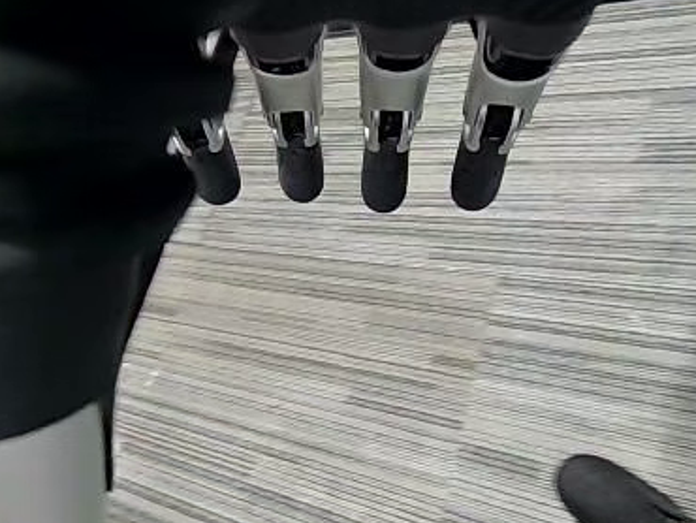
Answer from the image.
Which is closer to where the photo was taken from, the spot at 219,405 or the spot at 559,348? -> spot at 559,348
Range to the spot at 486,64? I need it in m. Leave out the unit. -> 0.135
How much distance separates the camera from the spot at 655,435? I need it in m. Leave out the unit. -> 0.551
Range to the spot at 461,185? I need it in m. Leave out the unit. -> 0.181
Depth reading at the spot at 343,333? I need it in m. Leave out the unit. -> 0.745
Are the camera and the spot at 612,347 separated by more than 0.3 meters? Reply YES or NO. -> YES
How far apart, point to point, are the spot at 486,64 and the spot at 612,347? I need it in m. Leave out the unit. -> 0.543
